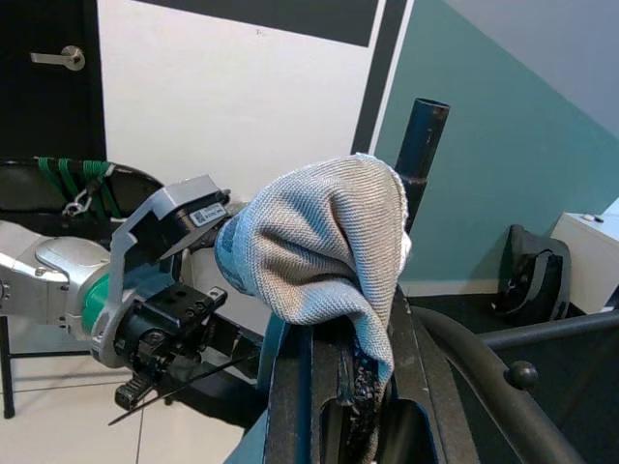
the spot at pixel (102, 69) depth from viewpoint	0.984 m
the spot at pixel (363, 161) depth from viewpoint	0.077 m
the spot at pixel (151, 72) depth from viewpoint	1.011 m
